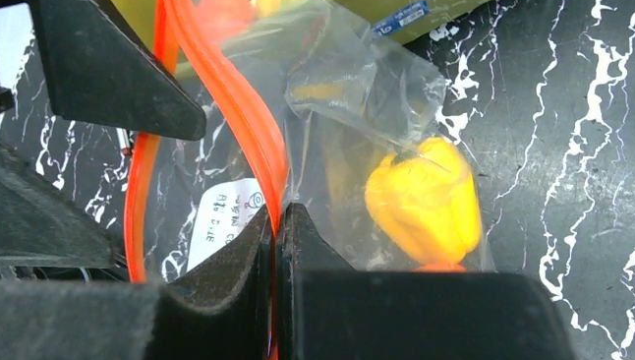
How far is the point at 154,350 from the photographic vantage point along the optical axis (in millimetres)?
37

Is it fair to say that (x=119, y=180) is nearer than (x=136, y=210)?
No

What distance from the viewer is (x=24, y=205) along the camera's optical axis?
110 mm

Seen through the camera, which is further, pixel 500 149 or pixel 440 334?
pixel 500 149

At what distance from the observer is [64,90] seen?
0.616ft

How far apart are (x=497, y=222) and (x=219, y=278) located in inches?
12.09

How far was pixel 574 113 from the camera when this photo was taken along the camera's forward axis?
329mm

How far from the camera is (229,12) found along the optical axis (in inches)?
7.05

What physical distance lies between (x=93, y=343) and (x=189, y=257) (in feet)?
1.45

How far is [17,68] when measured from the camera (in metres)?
0.60

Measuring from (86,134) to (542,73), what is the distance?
1.680 ft

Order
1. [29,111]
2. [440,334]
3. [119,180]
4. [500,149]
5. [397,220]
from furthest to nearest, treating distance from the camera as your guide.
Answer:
[29,111] > [119,180] > [500,149] > [397,220] > [440,334]

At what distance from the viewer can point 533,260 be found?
0.33 metres

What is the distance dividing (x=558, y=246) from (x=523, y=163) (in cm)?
6.7

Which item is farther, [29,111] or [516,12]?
[29,111]

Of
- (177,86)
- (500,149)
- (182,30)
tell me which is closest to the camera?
(182,30)

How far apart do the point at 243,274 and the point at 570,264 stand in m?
0.32

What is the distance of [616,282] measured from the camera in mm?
311

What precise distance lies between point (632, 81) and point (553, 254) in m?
0.14

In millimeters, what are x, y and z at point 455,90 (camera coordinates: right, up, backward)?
(117, 77, -364)

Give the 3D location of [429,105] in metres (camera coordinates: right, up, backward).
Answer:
(0.093, 0.062, -0.357)

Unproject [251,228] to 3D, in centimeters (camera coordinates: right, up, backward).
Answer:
(-1.8, -1.3, -11.7)

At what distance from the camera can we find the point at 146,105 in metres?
0.19
